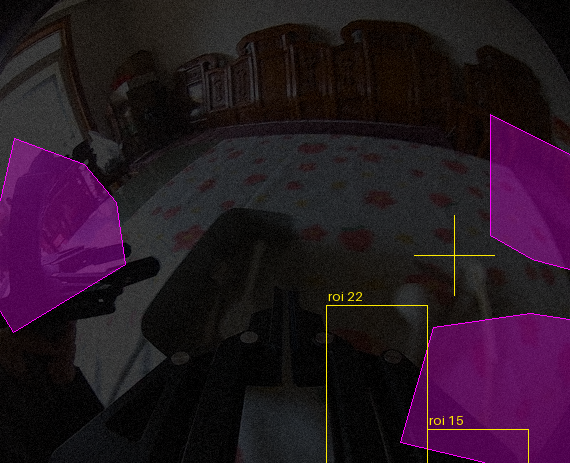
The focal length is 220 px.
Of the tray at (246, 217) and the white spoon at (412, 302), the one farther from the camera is the tray.
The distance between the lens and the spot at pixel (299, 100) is 112.9 cm.
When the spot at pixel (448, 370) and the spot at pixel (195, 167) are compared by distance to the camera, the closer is the spot at pixel (448, 370).
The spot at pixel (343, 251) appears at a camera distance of 28.4 cm.
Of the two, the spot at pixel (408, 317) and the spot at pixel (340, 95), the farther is the spot at pixel (340, 95).
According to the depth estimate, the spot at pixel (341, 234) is 30.6 cm from the camera.
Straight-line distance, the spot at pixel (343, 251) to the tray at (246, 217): 14.2 cm.
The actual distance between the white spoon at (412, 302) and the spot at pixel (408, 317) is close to 1.5 cm.
